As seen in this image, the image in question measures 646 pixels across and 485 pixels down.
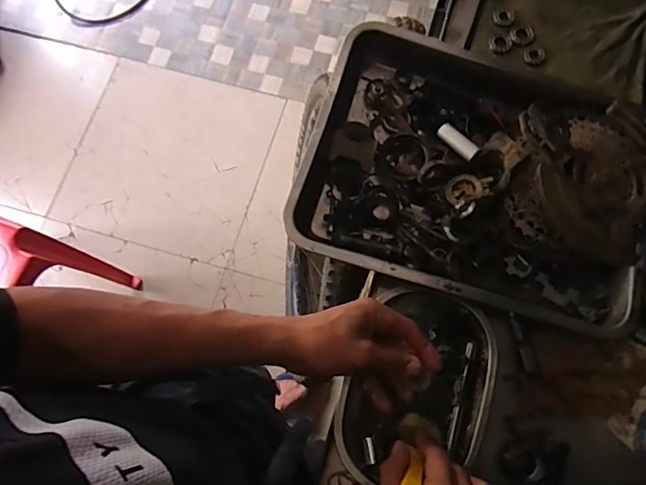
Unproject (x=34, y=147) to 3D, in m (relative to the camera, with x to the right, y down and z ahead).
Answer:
(-0.915, -0.299, 1.615)

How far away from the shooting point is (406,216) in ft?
1.797

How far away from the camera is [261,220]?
1.509 meters

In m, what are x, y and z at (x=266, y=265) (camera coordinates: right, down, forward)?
(-0.167, 0.072, 1.468)

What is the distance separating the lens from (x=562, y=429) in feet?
1.631

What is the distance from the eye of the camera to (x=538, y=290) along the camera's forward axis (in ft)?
1.733

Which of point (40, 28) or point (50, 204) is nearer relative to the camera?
point (50, 204)

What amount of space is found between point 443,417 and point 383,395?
0.098 metres

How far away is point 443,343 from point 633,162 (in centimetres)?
29.4

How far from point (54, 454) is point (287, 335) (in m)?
0.198

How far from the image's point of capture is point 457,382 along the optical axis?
51.2 cm

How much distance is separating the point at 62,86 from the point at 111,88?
6.84 inches

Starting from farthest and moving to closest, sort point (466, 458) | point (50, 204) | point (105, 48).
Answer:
point (105, 48) → point (50, 204) → point (466, 458)

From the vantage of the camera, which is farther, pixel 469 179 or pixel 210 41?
pixel 210 41

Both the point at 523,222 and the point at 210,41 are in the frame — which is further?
the point at 210,41

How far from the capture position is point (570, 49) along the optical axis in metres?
0.623

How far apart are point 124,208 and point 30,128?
1.390 feet

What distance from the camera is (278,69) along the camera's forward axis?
1637 millimetres

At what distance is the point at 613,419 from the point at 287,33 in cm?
156.3

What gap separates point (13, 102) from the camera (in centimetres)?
167.7

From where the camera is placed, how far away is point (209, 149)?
159.2 centimetres

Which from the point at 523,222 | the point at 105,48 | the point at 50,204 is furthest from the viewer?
the point at 105,48

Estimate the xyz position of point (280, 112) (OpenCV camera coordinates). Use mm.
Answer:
(-135, -427, 1605)
